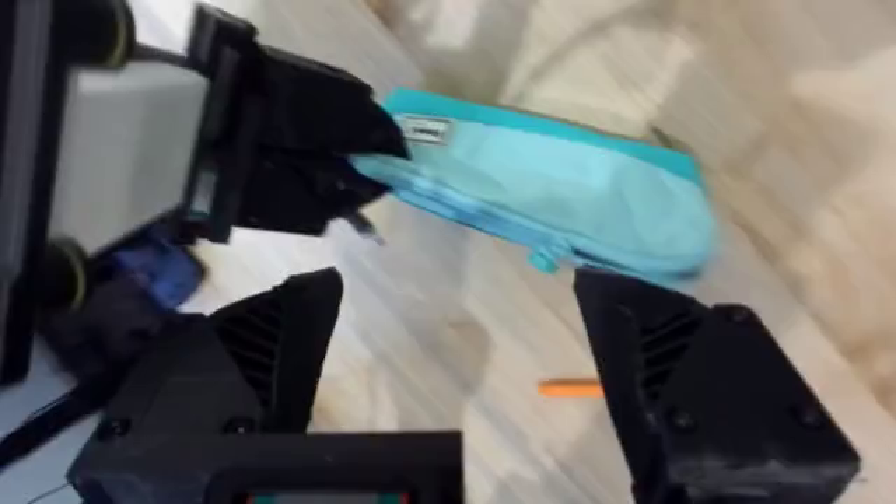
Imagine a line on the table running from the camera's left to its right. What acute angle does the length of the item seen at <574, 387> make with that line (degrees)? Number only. 15
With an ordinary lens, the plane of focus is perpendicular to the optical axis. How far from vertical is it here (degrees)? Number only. 60
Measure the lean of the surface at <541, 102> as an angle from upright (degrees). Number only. 90
